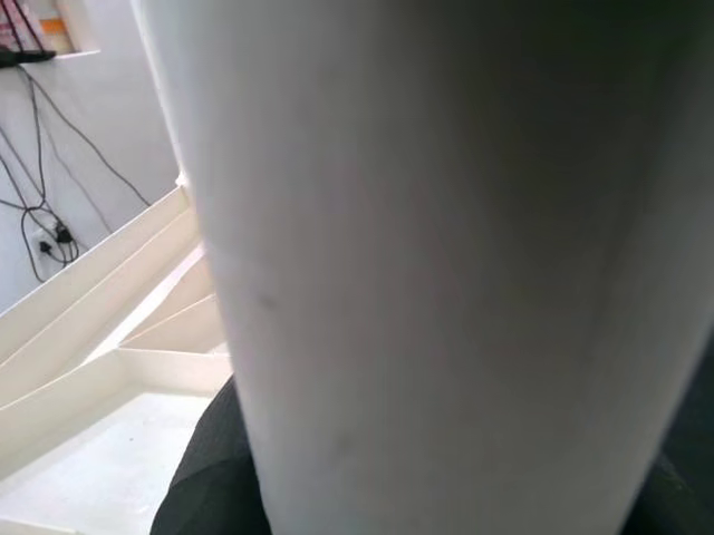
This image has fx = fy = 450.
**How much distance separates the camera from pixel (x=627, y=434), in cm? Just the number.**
6.1

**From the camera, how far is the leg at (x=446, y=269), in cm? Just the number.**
4.9

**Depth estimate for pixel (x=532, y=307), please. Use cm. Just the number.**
5.0

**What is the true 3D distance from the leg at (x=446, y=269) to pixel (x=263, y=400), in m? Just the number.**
0.033

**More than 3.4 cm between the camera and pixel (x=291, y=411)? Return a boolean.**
True

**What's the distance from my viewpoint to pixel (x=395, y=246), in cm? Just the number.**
4.9

